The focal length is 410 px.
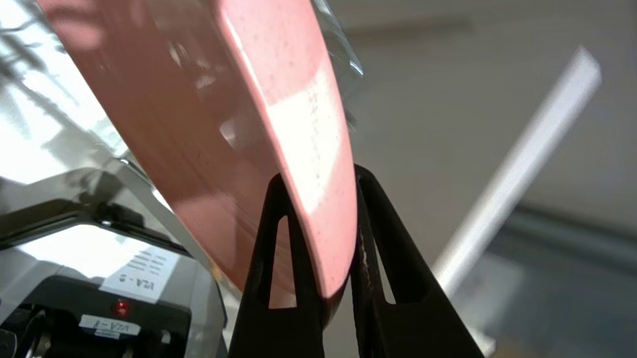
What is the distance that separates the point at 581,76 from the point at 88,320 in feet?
2.309

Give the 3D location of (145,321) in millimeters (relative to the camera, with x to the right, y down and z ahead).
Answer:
(-300, 247, 680)

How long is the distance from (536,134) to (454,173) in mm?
56

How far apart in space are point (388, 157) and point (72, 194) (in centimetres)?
69.6

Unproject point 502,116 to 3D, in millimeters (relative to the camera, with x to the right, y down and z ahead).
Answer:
(129, -44, 303)

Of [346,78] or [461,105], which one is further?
[346,78]

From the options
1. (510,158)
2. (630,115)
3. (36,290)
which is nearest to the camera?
(510,158)

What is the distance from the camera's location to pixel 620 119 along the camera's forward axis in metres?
0.403

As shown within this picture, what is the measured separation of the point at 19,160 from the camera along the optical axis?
0.722 m

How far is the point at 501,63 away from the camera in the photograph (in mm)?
349

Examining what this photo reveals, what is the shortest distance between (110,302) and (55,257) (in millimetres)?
115

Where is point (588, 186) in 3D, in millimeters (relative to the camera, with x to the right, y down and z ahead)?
(319, 10, 507)

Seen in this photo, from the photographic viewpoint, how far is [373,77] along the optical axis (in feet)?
1.465

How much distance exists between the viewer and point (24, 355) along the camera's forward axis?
0.620m

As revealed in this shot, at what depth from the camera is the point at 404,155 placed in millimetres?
334

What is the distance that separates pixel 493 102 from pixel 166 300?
607 millimetres

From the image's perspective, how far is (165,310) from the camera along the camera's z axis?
0.696m

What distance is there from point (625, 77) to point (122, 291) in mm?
693

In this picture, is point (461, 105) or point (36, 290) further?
point (36, 290)

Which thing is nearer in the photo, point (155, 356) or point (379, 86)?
point (379, 86)

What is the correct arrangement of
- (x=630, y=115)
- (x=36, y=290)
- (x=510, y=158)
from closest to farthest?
(x=510, y=158) → (x=630, y=115) → (x=36, y=290)

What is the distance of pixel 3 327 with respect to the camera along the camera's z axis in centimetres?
57.5

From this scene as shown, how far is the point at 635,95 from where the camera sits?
14.67 inches
